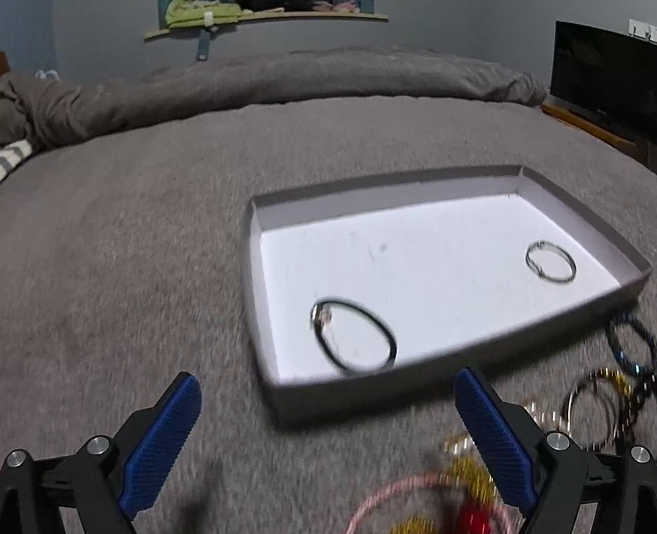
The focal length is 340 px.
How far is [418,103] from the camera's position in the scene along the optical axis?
2.357ft

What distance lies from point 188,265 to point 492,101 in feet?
3.180

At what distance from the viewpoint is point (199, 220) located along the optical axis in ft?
1.022

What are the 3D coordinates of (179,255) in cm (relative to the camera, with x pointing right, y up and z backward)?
(-12.6, 1.1, -26.4)

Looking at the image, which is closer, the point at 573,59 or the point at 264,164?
the point at 264,164

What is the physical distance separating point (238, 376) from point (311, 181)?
0.252 m

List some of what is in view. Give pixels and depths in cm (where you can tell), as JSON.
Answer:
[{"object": "black cord bracelet", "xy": [355, 335]}, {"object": "grey bedspread", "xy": [111, 260], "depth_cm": 26.3}]

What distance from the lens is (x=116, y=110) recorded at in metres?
0.650

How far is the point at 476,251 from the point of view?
0.252 meters

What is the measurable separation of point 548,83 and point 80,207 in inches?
85.76

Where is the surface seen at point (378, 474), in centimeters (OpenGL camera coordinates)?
(2.2, -9.0, -12.5)

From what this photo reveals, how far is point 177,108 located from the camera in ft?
2.236

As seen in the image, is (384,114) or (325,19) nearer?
(384,114)

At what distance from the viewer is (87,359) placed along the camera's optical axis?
17.6 centimetres

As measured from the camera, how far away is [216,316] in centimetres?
21.0

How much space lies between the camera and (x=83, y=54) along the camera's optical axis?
140.3cm

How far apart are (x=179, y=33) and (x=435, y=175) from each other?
2.163 m
